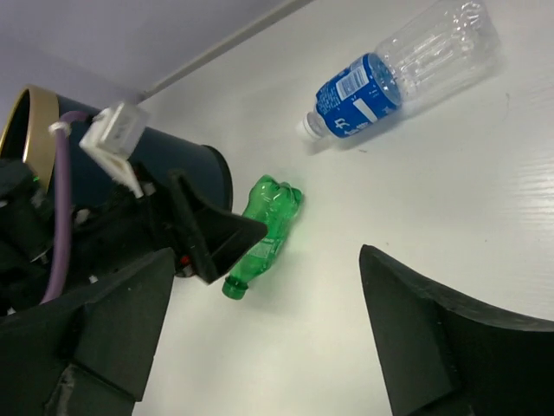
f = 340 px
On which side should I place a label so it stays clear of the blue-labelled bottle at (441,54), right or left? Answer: left
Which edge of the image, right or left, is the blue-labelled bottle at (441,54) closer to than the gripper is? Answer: right
